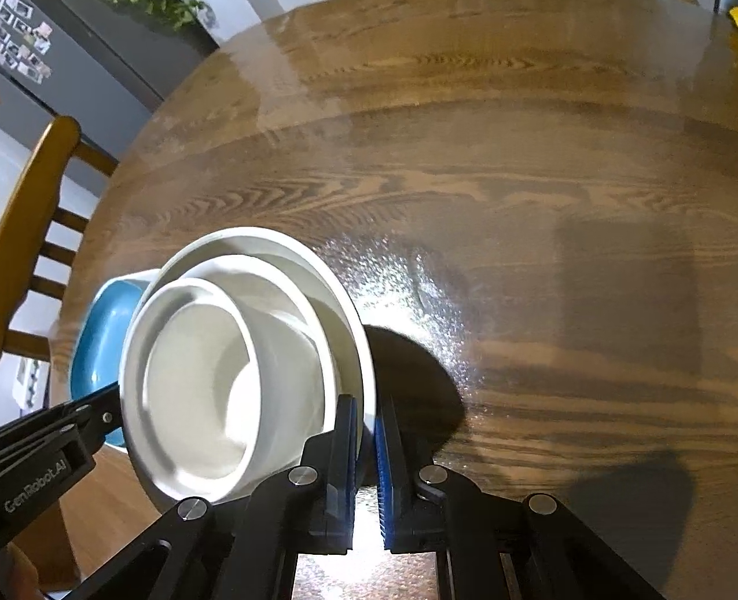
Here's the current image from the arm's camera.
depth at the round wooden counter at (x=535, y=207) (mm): 190
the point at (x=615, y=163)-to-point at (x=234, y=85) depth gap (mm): 181
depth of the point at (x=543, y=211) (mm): 188
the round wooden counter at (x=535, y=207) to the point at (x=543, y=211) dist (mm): 5
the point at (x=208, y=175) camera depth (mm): 305
